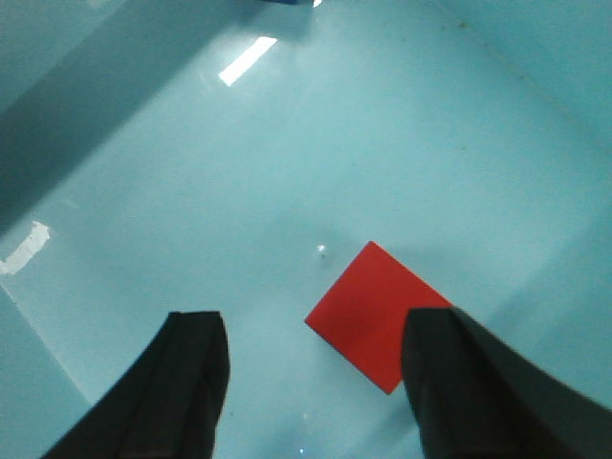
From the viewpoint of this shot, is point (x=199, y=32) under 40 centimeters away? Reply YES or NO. YES.
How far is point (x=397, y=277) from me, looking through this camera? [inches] Maybe 6.2 inches.
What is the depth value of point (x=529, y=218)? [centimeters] 19.0 centimeters or so.
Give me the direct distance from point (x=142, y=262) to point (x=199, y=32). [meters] Straight line: 0.105 meters.
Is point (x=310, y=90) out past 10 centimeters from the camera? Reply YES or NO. YES.
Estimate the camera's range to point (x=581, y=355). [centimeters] Estimated at 18.0 centimeters.
